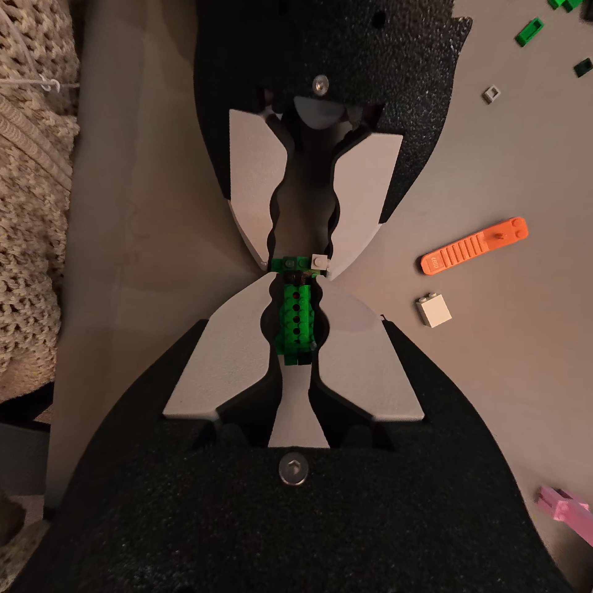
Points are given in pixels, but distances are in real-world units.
> What is the Euclidean distance between the spot at <341, 194> and the spot at <102, 271>? Answer in a sentence.
Going straight from the spot at <341, 194> to the spot at <102, 271> covers 171 mm.
> Compared with the spot at <516, 385>, is the spot at <341, 194> farther from the camera?
No.
> At what distance from the camera does the spot at <335, 82> appear? Answer in a sentence.
The spot at <335, 82> sits 89 mm from the camera.
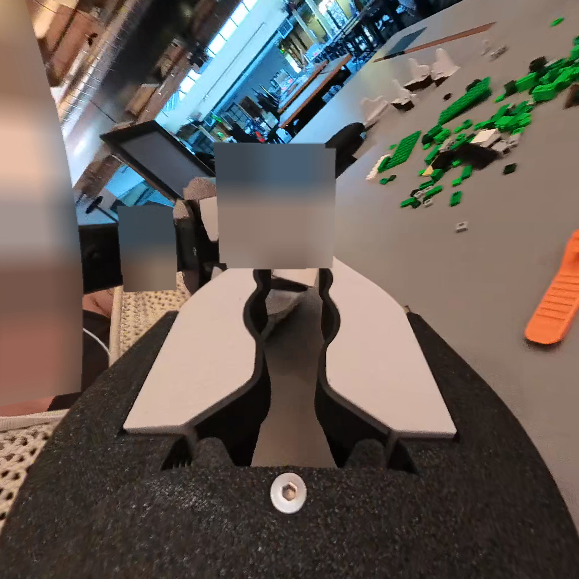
> What is the Euclidean distance between the spot at <426, 296> and the spot at <551, 238>? Answer in a sentence.
Going straight from the spot at <426, 296> to the spot at <551, 238> covers 84 mm.
> Compared with the spot at <520, 27>, is the spot at <250, 106> farther from the camera?
Yes.
> At what distance from the camera does the spot at <426, 296> appear? Answer in a sentence.
The spot at <426, 296> sits 236 mm from the camera.
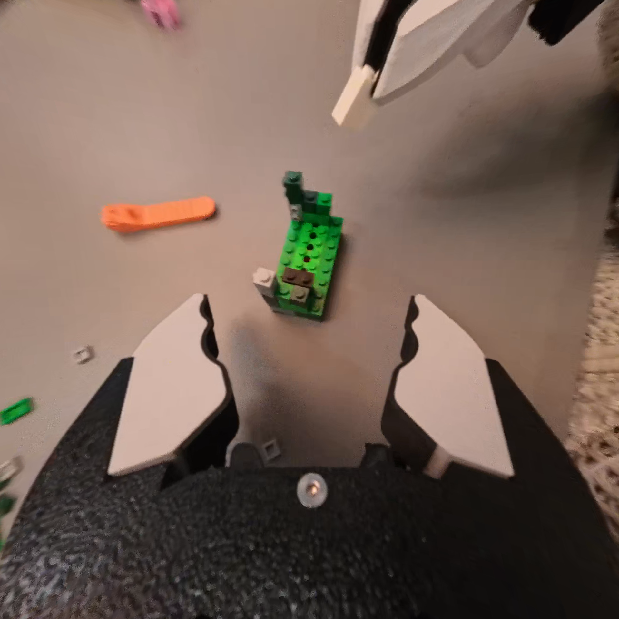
> What is the Euclidean distance between the spot at <327, 409> and the spot at <459, 356>? Answer in a sentence.
Going straight from the spot at <327, 409> to the spot at <459, 356> covers 83 mm.
> Compared with the spot at <327, 409>, is the spot at <459, 356> farther from the camera?
No.
> At what distance from the camera does the spot at <278, 236> appear? Answer in a sentence.
The spot at <278, 236> sits 178 mm from the camera.
